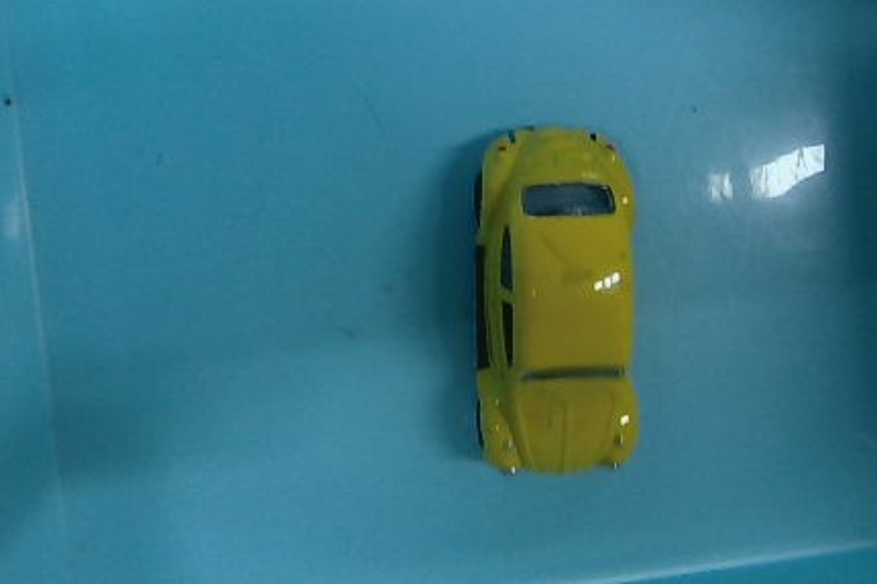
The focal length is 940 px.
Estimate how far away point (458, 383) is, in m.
0.296
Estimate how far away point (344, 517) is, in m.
0.293
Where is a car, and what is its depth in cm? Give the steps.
Position in the image: (556, 196)
Endpoints: (552, 127), (559, 472)
Apparent size = √((559 − 552)² + (472 − 127)²) = 345 px
Physical size ≈ 10.2 cm
Depth = focal length × physical size / apparent size = 940 × 10.2 / 345 = 27.8 cm
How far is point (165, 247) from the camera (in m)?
0.285
